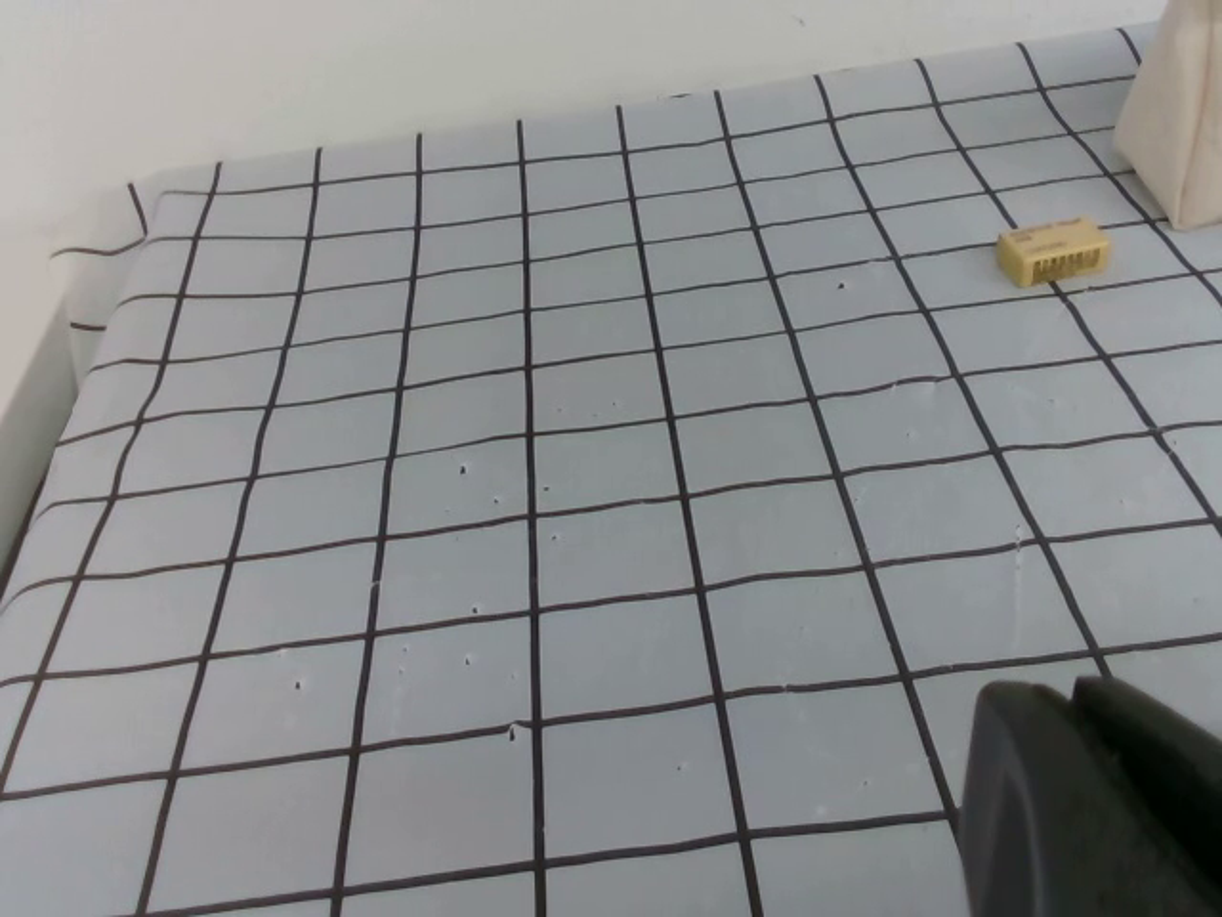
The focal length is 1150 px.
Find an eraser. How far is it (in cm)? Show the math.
Location: (1054, 253)
Opposite edges: (1048, 224), (1059, 280)
Size in the image = √((1059 − 1048)² + (280 − 224)²) = 57 px
True size ≈ 2.3 cm
Depth = focal length × true size ÷ size in the image = 1150 × 2.3 ÷ 57 = 46.4 cm
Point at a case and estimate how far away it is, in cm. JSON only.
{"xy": [1179, 115], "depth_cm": 42.7}
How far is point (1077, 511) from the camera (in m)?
0.341
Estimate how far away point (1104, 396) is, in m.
0.378
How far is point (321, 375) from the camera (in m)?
0.439
